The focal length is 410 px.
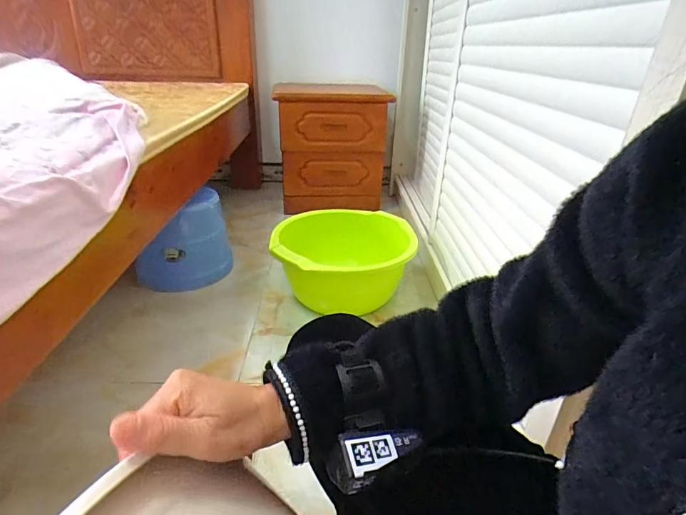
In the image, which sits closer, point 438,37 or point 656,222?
point 656,222

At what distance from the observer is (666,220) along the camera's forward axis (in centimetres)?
19.4

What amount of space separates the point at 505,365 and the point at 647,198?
0.15 m

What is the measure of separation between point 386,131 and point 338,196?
364mm

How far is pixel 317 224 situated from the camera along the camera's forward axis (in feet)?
4.29

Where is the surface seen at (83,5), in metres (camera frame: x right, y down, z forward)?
(-1.211, -1.175, 1.914)

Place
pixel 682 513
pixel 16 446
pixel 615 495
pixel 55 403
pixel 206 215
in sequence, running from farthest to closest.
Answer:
pixel 206 215
pixel 55 403
pixel 16 446
pixel 615 495
pixel 682 513

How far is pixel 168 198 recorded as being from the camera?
110.0 cm

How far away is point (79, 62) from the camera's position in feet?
6.87

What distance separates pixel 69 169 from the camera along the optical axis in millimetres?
619

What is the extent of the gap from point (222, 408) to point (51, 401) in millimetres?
791

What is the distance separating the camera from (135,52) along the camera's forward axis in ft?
6.79

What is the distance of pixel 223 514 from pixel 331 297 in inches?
33.24

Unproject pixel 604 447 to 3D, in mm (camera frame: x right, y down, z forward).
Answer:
(132, 96, 208)

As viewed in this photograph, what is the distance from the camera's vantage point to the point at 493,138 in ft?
3.48

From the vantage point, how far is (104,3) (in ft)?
6.53

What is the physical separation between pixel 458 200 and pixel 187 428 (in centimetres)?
111.0

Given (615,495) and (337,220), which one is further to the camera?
(337,220)

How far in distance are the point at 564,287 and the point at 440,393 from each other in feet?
0.40

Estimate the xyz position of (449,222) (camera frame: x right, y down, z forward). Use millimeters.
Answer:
(328, -109, 1263)

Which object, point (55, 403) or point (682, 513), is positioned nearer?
point (682, 513)

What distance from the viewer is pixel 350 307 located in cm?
113.7

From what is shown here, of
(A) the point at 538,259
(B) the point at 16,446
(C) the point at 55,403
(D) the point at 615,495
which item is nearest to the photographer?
(D) the point at 615,495
